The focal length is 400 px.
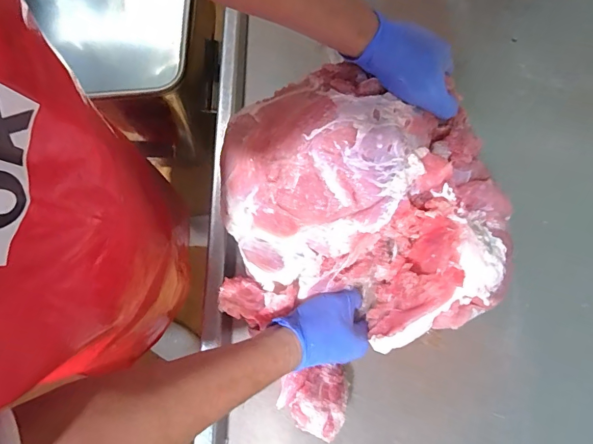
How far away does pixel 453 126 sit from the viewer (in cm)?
48.7

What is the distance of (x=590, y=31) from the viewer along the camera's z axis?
30.16 inches

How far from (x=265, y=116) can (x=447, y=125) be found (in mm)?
217

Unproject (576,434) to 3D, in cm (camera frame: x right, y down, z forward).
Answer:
(38.7, 29.5, 56.7)

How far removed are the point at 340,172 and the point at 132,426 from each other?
290 mm

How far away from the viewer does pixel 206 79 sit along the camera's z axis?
1.265m

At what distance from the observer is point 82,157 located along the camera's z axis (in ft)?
0.946

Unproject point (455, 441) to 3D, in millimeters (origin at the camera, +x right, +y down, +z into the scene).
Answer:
(220, 304, 563)

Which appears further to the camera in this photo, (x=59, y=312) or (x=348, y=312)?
(x=348, y=312)

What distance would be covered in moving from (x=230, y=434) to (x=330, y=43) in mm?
497

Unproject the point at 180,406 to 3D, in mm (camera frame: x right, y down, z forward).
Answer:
(-96, 153, 334)

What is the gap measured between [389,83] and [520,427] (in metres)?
0.504

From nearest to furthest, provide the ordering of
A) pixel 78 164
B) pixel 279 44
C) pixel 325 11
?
pixel 78 164 → pixel 325 11 → pixel 279 44

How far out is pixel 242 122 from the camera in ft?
1.551

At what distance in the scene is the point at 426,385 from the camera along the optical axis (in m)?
0.586

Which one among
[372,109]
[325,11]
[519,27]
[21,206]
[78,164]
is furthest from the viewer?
[519,27]

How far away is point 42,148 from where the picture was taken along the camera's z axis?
0.240 m

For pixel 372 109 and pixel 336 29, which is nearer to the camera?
pixel 336 29

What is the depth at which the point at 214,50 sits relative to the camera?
1307 millimetres

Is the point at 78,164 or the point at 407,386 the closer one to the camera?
the point at 78,164

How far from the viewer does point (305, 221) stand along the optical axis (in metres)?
0.439

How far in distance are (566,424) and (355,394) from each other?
29.7 centimetres

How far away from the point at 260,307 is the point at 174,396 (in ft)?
0.507
